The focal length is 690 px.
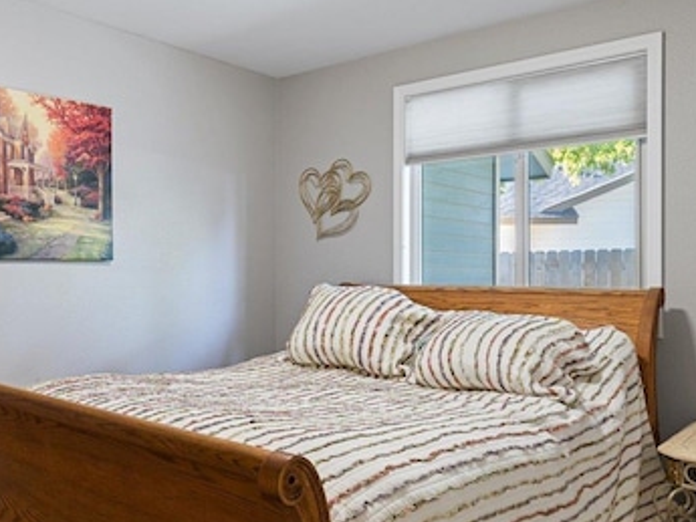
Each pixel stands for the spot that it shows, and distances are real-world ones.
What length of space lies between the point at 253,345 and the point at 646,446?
2187 millimetres

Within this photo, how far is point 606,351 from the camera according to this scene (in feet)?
8.91

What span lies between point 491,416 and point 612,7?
203cm

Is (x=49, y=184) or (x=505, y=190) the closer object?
(x=49, y=184)

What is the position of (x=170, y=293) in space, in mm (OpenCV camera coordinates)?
(-954, 174, 3590)

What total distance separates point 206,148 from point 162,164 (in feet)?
1.16

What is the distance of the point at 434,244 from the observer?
390 centimetres

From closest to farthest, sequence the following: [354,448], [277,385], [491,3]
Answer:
[354,448], [277,385], [491,3]

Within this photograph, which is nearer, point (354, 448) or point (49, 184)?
point (354, 448)

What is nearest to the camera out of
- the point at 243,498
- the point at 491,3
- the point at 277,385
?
the point at 243,498

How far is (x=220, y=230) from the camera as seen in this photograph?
3906 millimetres

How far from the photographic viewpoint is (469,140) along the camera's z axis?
12.0 ft

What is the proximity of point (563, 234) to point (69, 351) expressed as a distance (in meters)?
2.41

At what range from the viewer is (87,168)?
313 cm

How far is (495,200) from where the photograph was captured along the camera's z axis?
3.71 meters

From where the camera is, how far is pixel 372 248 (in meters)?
3.91

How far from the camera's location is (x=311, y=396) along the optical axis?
2465mm

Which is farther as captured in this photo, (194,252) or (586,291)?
(194,252)

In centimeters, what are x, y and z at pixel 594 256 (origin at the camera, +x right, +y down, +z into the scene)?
(111, -2, 341)

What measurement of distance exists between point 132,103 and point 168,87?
0.28 metres

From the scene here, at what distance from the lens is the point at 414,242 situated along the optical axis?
3889 mm

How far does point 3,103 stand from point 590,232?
2.71m

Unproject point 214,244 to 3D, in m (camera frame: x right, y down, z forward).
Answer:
(-0.77, -0.09, 3.86)
